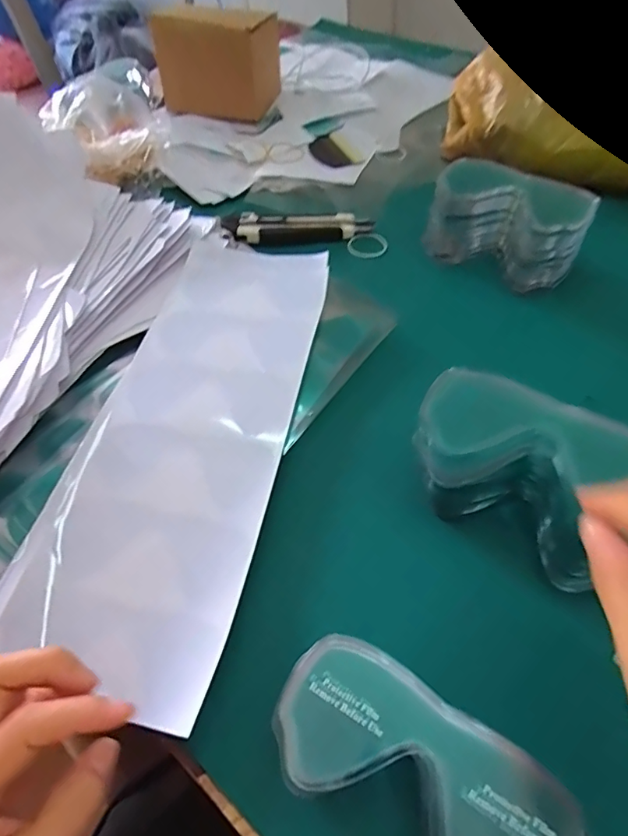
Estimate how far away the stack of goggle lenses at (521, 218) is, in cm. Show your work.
Edges: (430, 206), (580, 250)
Actual size: about 14.6 cm
Size in the image = sqrt((580 - 430)^2 + (250 - 206)^2) = 156 px
Focal length: about 500 px
Distance from the camera = focal length * actual size / size in the image = 500 * 14.6 / 156 = 46.8 cm
